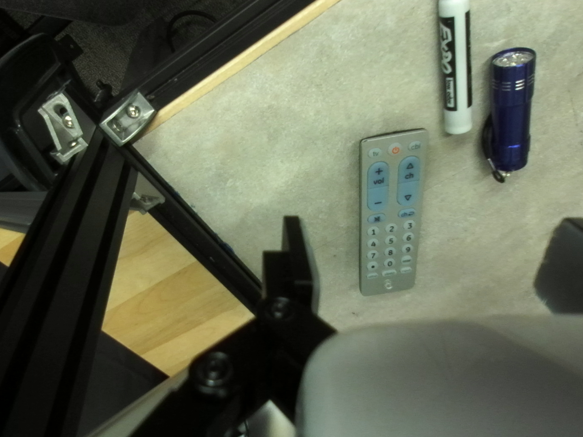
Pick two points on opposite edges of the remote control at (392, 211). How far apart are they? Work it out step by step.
Real size ≈ 4.8 cm
Opposite edges: (360, 211), (421, 212)
Size in the image = √((421 - 360)² + (212 - 211)²) = 61 px
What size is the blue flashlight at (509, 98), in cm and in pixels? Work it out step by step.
Real size ≈ 9.7 cm
Opposite edges: (503, 181), (513, 48)
Size in the image = √((513 - 503)² + (181 - 48)²) = 133 px
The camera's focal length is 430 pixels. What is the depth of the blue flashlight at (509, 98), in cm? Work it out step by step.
Depth = focal length × real size / size in the image = 430 × 9.7 / 133 = 31.4 cm
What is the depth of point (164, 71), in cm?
28.3
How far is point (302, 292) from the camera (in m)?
0.111
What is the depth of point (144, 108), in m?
0.286
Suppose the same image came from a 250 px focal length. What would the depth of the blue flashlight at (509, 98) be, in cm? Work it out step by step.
Depth = focal length × real size / size in the image = 250 × 9.7 / 133 = 18.2 cm
